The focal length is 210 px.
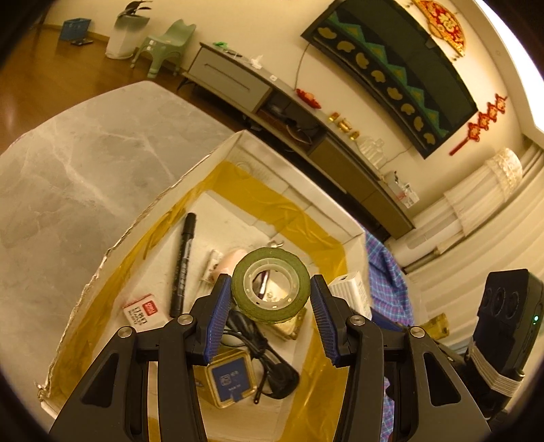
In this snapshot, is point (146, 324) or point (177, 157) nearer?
point (146, 324)

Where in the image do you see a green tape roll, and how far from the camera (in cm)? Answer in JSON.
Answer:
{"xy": [271, 285], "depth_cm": 25.7}

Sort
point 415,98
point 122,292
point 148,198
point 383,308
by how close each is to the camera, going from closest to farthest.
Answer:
point 122,292 < point 148,198 < point 383,308 < point 415,98

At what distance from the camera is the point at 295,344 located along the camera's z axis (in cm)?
25.3

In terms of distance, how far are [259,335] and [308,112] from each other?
1.362 metres

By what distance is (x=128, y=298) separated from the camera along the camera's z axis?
167mm

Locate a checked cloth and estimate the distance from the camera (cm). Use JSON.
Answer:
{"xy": [388, 286], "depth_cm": 49.4}

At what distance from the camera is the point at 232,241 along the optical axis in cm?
29.0

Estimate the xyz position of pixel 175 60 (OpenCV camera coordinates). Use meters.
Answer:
(-0.799, -1.402, 1.241)

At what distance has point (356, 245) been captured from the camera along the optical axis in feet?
0.932

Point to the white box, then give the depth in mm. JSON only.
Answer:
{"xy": [207, 159], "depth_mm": 170}

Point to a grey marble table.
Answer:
[85, 164]

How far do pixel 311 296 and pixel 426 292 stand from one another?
7.251ft

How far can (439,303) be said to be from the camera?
138.3 cm

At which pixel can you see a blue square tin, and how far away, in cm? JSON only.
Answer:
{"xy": [232, 377], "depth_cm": 13.8}

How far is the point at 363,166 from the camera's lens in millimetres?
1379

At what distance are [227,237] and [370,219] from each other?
1.886 m

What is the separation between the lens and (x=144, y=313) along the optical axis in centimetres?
15.9

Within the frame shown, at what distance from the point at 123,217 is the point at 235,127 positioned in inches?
55.88

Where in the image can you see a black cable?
[268,368]

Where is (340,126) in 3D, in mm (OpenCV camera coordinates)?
(574, -789, 1486)

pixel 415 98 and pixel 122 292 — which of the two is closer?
pixel 122 292

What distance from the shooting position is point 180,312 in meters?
0.187
